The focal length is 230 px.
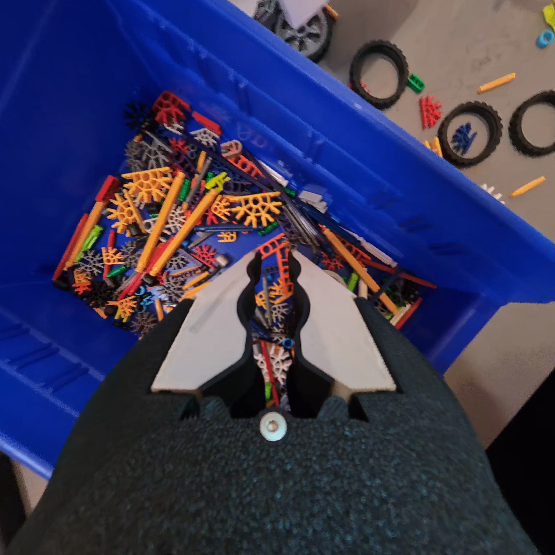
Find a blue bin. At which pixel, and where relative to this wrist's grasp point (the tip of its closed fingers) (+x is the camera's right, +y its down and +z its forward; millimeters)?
(300,120), offset (11, -60, -40)

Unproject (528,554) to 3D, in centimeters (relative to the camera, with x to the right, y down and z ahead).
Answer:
(4.2, 4.6, 3.8)

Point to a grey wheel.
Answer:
(303, 30)

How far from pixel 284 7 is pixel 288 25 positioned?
8.0cm

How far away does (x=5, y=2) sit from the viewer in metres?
0.100

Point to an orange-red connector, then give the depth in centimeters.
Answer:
(277, 249), 18.8 centimeters

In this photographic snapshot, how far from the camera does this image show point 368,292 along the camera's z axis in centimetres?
19.2

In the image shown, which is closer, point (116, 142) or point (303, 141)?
point (303, 141)

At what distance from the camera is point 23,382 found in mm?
130

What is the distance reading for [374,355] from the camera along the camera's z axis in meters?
0.072

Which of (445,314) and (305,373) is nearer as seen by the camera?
(305,373)

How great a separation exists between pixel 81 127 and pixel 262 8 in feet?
0.506

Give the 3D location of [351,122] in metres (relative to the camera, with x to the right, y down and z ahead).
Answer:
(0.030, -0.063, 0.095)

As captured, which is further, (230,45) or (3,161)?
(3,161)

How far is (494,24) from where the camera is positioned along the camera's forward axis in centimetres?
17.4

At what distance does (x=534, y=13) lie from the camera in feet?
0.563

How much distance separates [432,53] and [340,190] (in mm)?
144

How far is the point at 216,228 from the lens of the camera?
18.3 cm

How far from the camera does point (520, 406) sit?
0.663ft

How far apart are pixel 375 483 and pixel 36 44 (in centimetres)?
21.6
